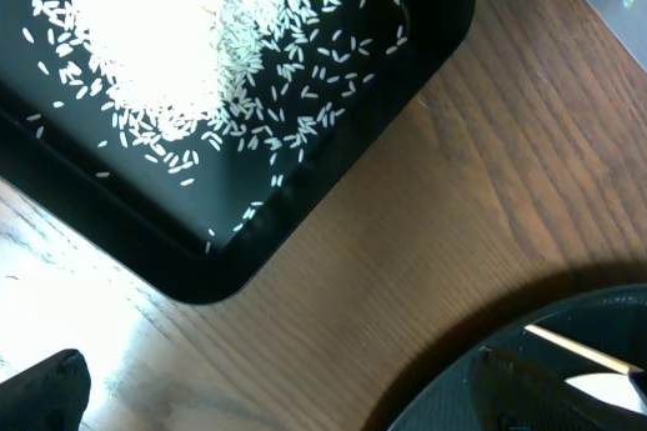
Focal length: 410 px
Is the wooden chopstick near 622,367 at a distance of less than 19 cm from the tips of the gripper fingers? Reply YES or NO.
NO.
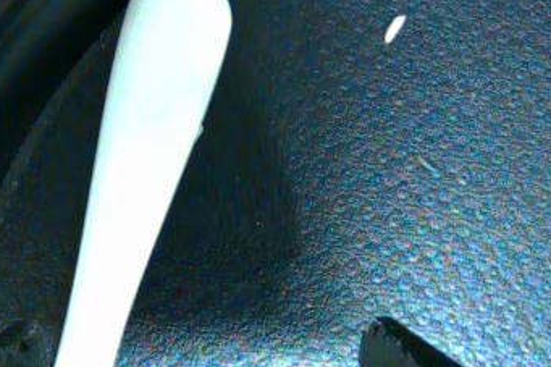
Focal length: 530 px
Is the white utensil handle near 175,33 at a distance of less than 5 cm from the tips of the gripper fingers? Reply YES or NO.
NO.
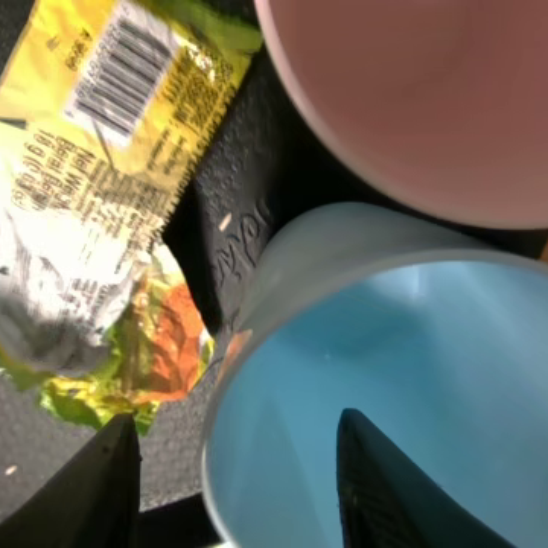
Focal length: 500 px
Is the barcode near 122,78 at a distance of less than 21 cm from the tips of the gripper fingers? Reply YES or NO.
YES.
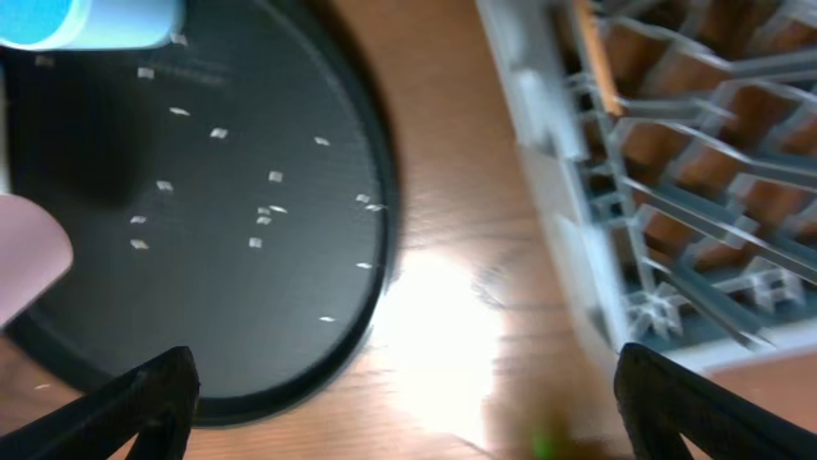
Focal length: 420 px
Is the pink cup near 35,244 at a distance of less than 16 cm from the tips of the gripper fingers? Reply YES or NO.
NO.
